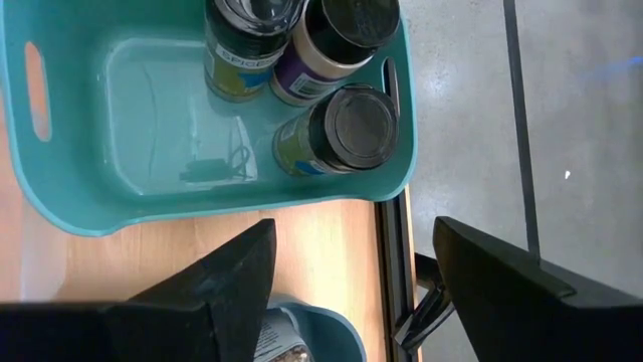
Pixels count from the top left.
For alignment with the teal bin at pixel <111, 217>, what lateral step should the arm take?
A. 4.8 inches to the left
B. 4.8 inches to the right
A
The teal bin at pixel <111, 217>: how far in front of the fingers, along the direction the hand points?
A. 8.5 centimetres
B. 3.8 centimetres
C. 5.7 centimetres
C
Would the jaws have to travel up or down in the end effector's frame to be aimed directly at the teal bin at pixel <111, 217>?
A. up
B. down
B
